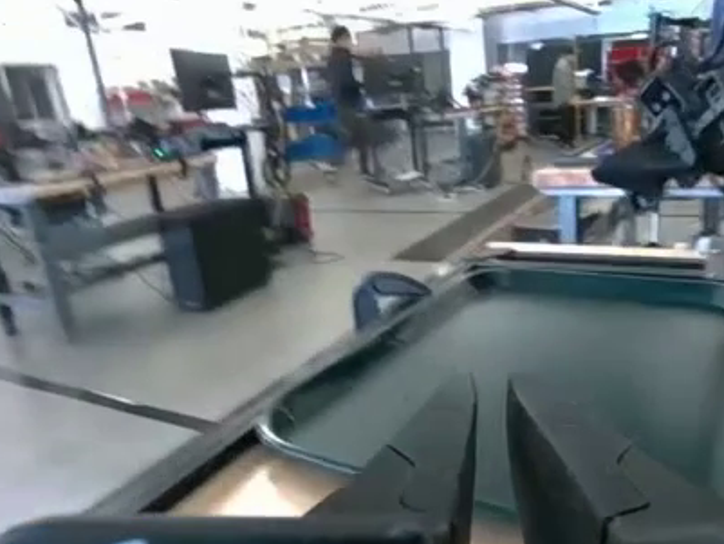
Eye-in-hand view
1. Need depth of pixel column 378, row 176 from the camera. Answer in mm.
6202
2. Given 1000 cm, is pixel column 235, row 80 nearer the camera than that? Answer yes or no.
Yes
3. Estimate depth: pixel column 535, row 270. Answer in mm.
738
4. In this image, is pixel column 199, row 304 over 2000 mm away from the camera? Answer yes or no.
Yes
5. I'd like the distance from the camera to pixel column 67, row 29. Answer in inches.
187.9
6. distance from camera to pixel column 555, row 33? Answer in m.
5.542
